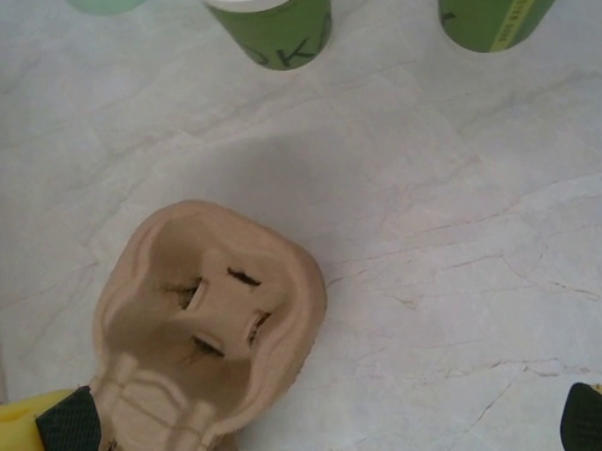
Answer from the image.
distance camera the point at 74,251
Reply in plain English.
From the lens, the point at 74,251 is about 35cm away.
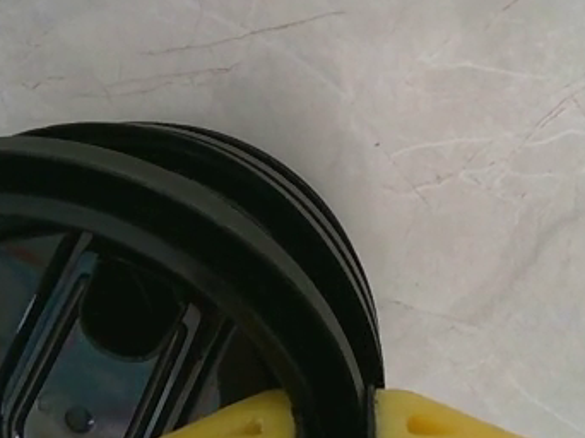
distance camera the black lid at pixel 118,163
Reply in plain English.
From the lens, the black lid at pixel 118,163 is about 8cm away.
